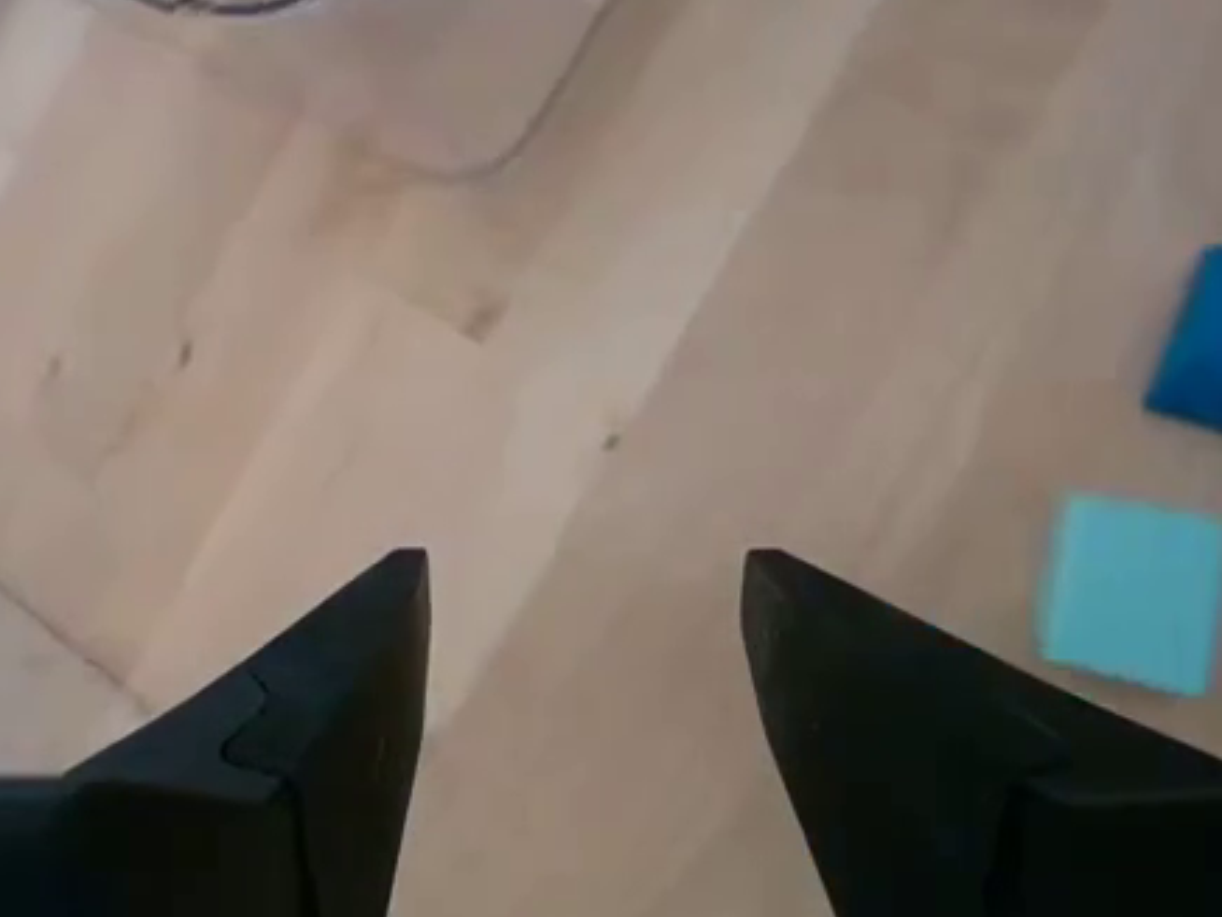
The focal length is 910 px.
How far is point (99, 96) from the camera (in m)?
0.31
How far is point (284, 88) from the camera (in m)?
0.28
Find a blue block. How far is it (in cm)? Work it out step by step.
Position in the image: (1139, 556)
Opposite edges: (1118, 676), (1151, 506)
Span in the image = sqrt((1151 - 1118)^2 + (676 - 506)^2) = 173 px
Actual span: about 3.6 cm
Depth = focal length * actual span / span in the image = 910 * 3.6 / 173 = 18.9 cm
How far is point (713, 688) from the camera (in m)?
0.22
